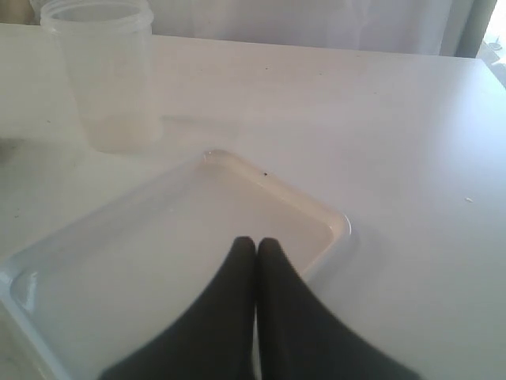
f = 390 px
- Is there more horizontal room between the frosted plastic cup and the left edge of the photo than between it and the right edge?
- no
- If the gripper and the frosted plastic cup were listed in the camera's left-to-right order, would the frosted plastic cup come first?
- yes
